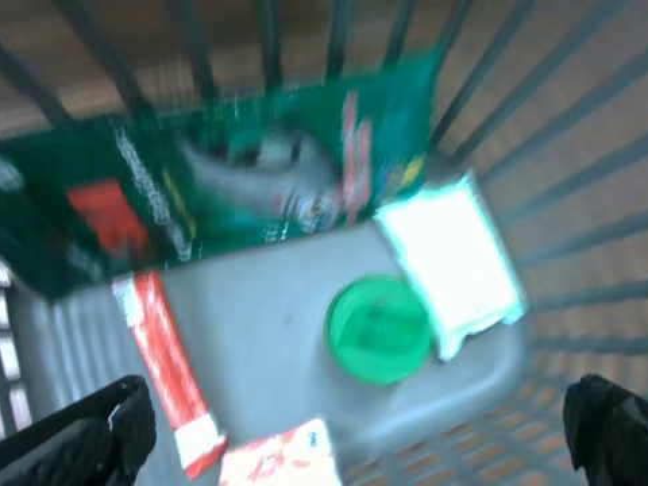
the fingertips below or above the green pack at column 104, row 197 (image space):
below
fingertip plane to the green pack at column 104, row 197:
17.2 centimetres
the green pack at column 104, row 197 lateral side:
left
